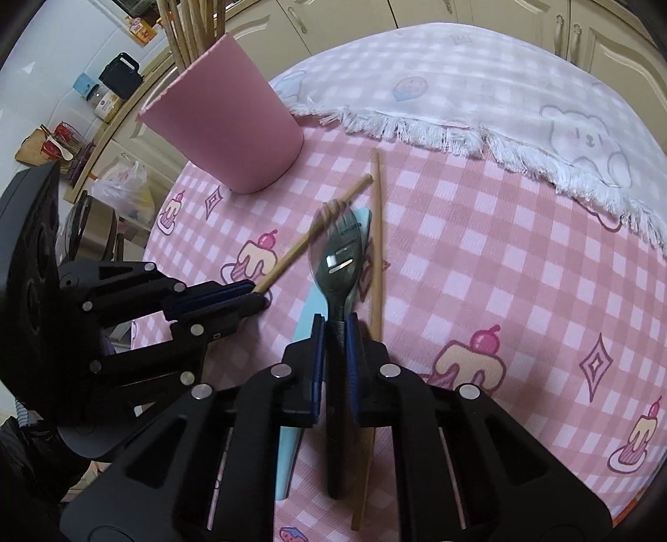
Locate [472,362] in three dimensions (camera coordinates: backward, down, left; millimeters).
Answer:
(-101, 49, -64)

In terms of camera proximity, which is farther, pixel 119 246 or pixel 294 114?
pixel 119 246

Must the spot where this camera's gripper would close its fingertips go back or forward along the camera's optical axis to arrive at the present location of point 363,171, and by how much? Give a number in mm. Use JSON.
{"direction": "forward", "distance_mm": 29}

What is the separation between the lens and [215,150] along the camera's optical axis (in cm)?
14.6

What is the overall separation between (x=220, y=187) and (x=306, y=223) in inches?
4.34

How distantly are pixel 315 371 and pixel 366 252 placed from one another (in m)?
0.072

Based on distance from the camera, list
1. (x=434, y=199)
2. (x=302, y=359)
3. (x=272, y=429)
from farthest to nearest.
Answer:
(x=434, y=199)
(x=302, y=359)
(x=272, y=429)

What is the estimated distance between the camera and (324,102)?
195 mm

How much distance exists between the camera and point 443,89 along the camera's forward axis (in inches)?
6.04

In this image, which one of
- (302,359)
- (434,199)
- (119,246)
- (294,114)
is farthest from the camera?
(119,246)

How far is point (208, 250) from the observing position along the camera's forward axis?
0.194 meters

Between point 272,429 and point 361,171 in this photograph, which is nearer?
point 272,429

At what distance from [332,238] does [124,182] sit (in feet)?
3.702

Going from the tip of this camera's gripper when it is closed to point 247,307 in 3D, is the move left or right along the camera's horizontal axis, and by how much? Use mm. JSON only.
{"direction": "left", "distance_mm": 53}

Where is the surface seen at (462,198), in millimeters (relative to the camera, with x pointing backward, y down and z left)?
(-128, -32, -70)

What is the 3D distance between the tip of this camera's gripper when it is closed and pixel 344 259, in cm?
3.5

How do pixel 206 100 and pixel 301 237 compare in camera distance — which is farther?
pixel 301 237

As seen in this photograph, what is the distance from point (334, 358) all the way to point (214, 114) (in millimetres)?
151

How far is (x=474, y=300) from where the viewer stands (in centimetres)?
11.0

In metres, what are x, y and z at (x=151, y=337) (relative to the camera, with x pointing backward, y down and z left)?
(-0.194, 0.078, 0.180)

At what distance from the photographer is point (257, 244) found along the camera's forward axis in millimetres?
173

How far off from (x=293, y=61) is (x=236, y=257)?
1.028 meters

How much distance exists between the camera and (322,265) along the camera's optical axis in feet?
0.449

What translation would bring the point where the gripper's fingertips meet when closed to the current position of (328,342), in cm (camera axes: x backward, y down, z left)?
(0.8, 0.5, 0.5)

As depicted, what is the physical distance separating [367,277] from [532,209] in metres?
0.101

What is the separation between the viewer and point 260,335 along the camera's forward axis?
149mm

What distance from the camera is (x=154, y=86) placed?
2.073 ft
